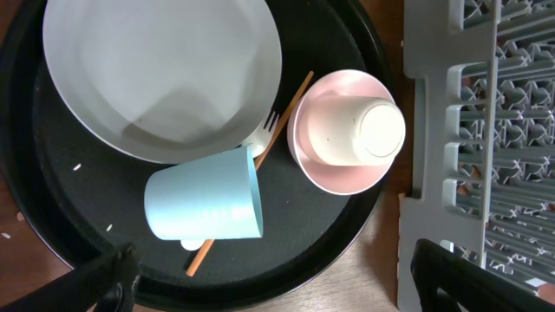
Which side of the small white cup at (351, 126) do I put my fingers on to slide it farther from the gripper, left or right, in the camera view?
(A) right
(B) left
B
If the gripper and the small white cup at (351, 126) were listed in the camera's left-to-right order, would the small white cup at (351, 126) come first?
(A) no
(B) yes
A
